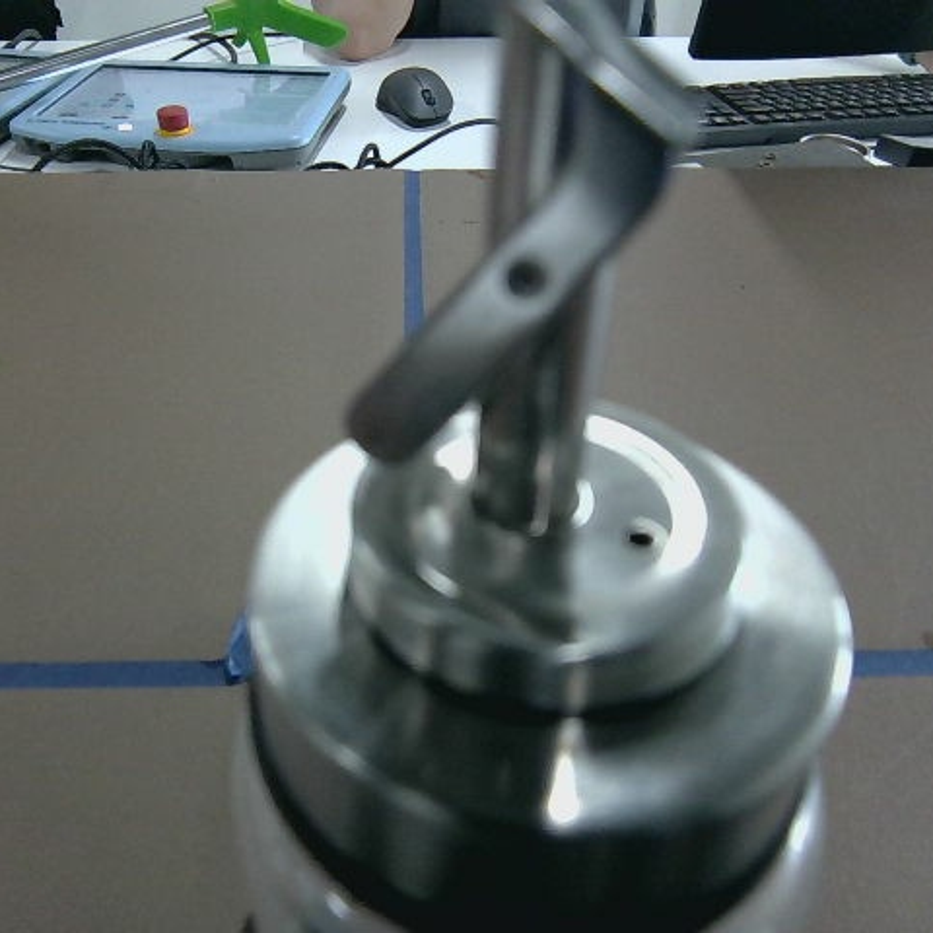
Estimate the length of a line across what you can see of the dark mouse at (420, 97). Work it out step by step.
True span: about 8.3 cm
Edges: (376, 97), (451, 97)
Span in pixels = 451 - 376 = 75 px
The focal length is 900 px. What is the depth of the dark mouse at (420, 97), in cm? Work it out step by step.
Distance = focal length * true span / span in pixels = 900 * 8.3 / 75 = 99.6 cm
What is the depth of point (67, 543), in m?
0.33
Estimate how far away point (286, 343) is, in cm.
43.4
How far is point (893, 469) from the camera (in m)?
0.36
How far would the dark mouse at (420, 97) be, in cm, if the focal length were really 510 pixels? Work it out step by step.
Distance = focal length * true span / span in pixels = 510 * 8.3 / 75 = 56.4 cm
